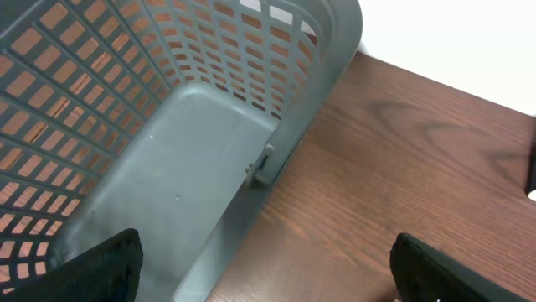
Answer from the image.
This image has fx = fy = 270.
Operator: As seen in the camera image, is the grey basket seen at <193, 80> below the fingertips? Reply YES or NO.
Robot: NO.
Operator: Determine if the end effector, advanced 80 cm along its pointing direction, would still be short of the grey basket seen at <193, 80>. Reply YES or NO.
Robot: NO
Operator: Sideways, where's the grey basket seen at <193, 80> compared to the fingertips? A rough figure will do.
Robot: 13 cm left or so.
